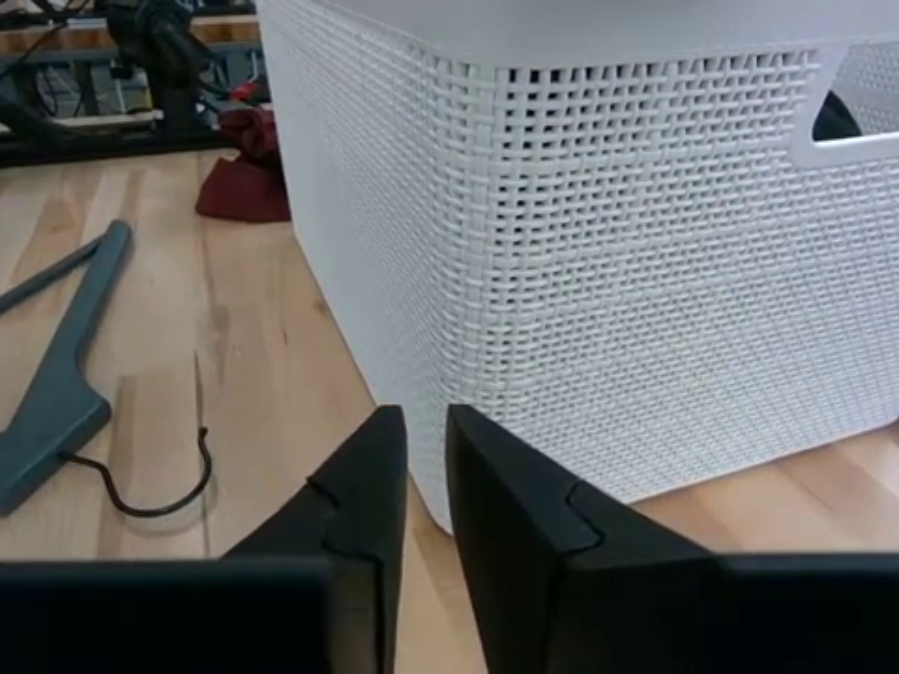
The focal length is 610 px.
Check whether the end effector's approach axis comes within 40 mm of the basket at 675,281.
no
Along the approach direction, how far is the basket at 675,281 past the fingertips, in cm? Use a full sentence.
Looking down the gripper's axis, the fingertips are behind the basket at 675,281 by 9.1 cm.
